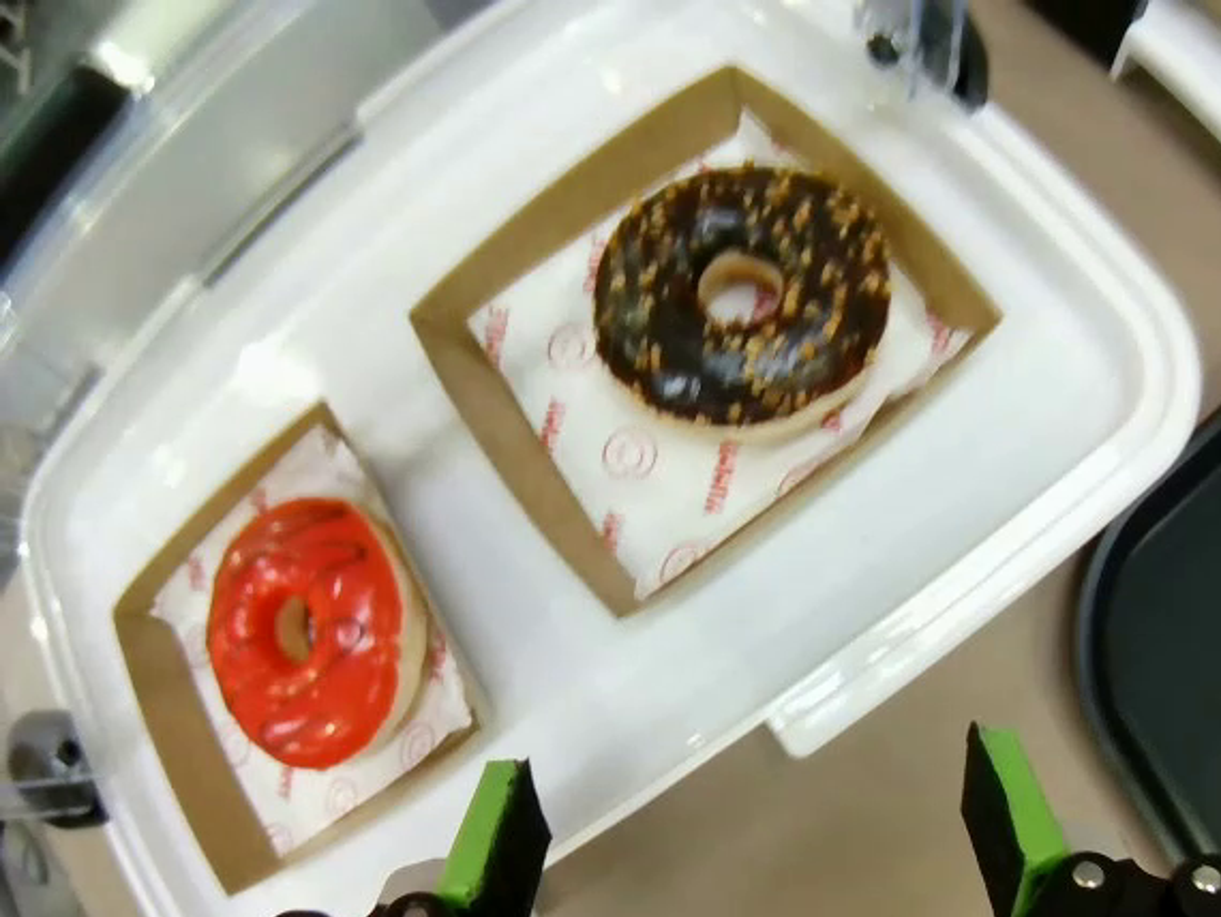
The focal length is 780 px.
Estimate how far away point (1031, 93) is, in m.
0.247
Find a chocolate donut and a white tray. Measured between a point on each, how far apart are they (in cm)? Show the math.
Chocolate donut: at (782, 230), depth ≈ 22.0 cm
White tray: at (1067, 408), depth ≈ 22.4 cm
Offset in the image plane ≈ 10.5 cm
Depth offset = 22.4 - 22.0 = 0.4 cm
Total distance = sqrt(offset in the image plane^2 + depth offset^2) = sqrt(10.5^2 + 0.4^2) = 10.5 cm
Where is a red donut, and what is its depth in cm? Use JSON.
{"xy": [315, 630], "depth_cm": 23.1}
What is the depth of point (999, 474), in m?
0.229
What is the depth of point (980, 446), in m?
0.232
